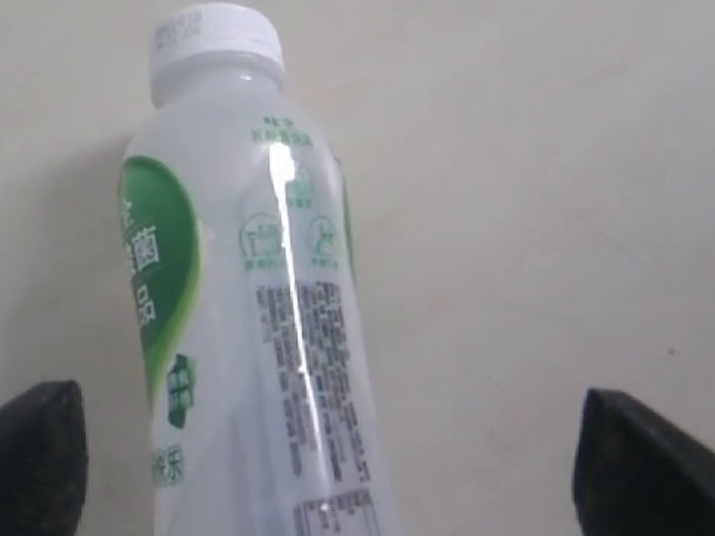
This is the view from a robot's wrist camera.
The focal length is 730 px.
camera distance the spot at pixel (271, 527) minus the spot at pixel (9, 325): -7.4cm
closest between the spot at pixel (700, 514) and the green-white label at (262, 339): The spot at pixel (700, 514)
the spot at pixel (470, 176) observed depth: 24.1cm
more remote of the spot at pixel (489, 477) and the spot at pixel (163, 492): The spot at pixel (489, 477)
